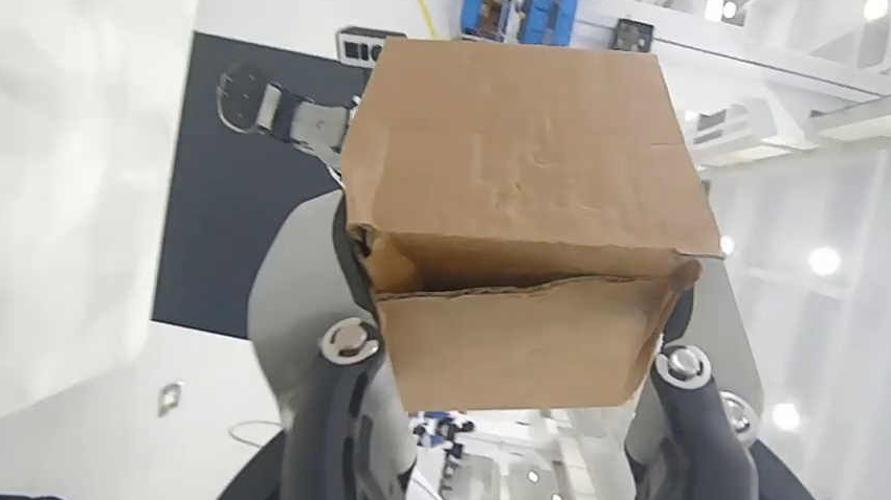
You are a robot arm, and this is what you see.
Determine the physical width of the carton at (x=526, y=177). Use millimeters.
I'd put it at 73 mm.
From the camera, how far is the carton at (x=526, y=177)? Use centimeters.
It's about 10.5 cm away.
